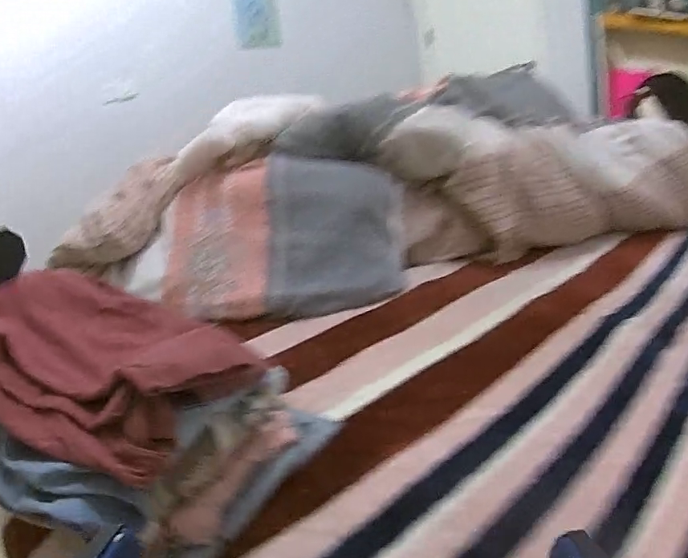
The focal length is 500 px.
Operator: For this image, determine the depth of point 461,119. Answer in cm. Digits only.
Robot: 77.8
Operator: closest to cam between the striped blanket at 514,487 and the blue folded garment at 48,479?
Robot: blue folded garment
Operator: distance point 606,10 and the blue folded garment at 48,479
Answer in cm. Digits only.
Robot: 304.1
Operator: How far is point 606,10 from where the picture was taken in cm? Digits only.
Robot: 219.0
